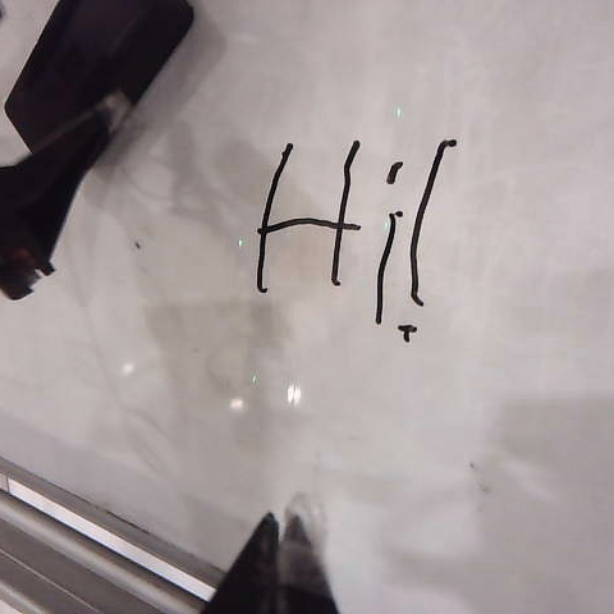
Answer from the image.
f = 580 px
the whiteboard seen at 550,384 left or right of hand ... Right
planar fingertip move to the eraser seen at 105,58 ... 10.8cm to the left, 3.4cm up
approach-axis distance from the fingertips to the whiteboard seen at 550,384 ... 14.0cm
